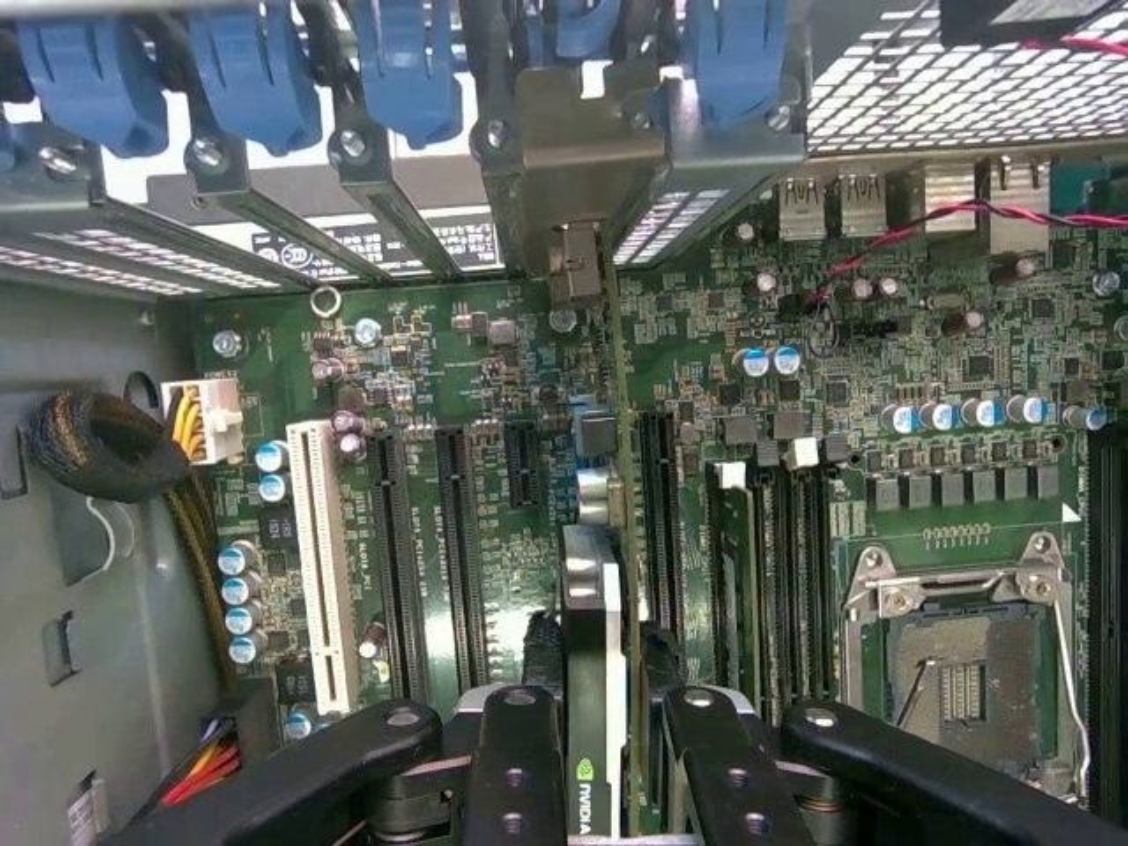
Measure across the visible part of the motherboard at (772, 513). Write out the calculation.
True span: about 27.3 cm
Endpoints: (217, 513), (1086, 513)
Span in pixels = 1086 - 217 = 869 px
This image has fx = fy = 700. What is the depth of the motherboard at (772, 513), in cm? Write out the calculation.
Depth = focal length * true span / span in pixels = 700 * 27.3 / 869 = 22.0 cm
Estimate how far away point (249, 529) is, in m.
0.208
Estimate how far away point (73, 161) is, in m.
0.095
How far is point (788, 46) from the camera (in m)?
0.094
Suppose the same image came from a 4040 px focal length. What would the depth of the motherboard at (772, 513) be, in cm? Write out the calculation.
Depth = focal length * true span / span in pixels = 4040 * 27.3 / 869 = 126.9 cm
